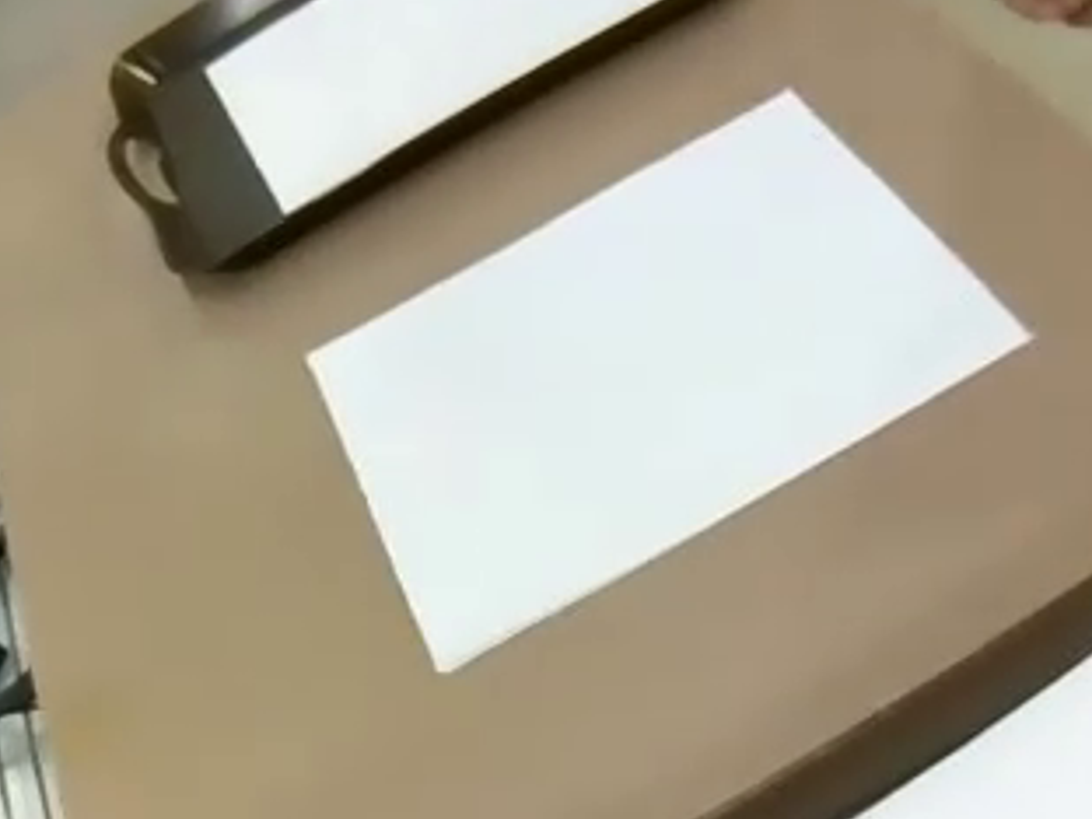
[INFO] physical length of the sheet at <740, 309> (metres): 0.292
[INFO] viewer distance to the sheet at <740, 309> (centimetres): 57.4
